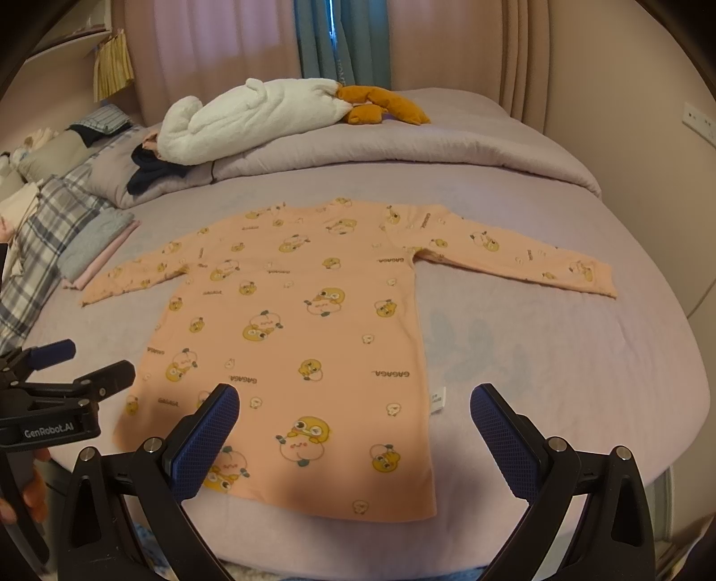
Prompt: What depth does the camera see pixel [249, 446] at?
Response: 219 mm or so.

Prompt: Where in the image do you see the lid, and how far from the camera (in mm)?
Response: I don't see the lid anywhere in the frame.

